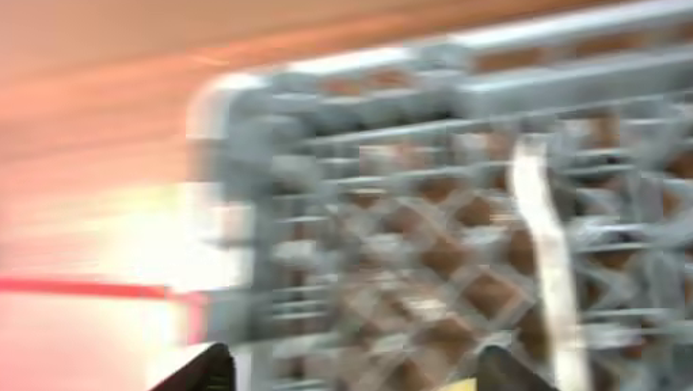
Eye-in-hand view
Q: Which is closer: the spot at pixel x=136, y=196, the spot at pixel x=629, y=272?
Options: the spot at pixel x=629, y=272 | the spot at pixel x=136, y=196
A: the spot at pixel x=629, y=272
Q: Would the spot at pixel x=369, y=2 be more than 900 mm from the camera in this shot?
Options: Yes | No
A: No
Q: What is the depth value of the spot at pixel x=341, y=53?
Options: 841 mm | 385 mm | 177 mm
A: 385 mm
